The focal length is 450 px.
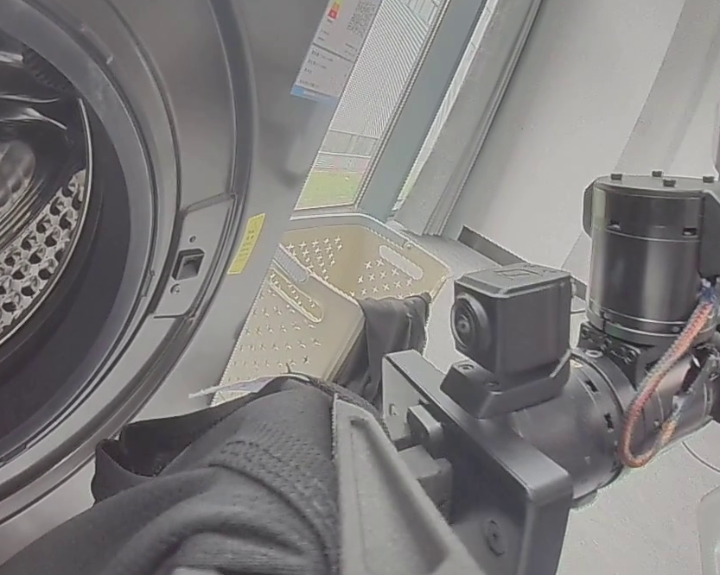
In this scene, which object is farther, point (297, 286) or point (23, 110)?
point (297, 286)

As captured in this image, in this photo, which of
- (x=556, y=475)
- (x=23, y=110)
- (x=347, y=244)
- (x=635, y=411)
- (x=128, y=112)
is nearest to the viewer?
(x=556, y=475)

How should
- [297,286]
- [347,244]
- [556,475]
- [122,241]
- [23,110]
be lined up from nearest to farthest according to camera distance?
[556,475] → [122,241] → [23,110] → [297,286] → [347,244]

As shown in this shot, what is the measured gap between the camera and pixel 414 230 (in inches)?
86.77

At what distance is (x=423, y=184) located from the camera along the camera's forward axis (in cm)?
207.9

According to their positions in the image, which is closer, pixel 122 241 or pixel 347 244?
pixel 122 241

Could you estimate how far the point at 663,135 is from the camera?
1.961 meters

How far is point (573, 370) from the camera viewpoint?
0.566 ft

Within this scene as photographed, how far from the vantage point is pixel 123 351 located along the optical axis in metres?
0.307

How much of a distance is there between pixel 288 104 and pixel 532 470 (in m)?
0.252

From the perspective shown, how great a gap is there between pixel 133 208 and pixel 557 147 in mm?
2216

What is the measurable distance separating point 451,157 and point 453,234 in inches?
19.12

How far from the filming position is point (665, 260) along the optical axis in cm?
15.3

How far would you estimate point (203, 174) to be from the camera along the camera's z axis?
0.872 ft

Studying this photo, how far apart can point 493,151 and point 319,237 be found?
1583mm

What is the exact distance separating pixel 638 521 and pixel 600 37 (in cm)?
197.8

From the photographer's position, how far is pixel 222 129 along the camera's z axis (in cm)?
25.1

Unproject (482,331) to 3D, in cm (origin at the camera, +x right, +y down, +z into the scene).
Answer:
(4.1, 1.5, 15.1)

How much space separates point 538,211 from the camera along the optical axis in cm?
219.3

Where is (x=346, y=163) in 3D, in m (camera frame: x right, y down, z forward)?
(-0.054, -0.504, 1.789)

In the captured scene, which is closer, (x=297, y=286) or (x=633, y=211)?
(x=633, y=211)

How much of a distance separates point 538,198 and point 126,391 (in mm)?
2193

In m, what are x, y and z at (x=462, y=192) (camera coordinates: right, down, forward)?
(0.540, -0.477, 2.286)
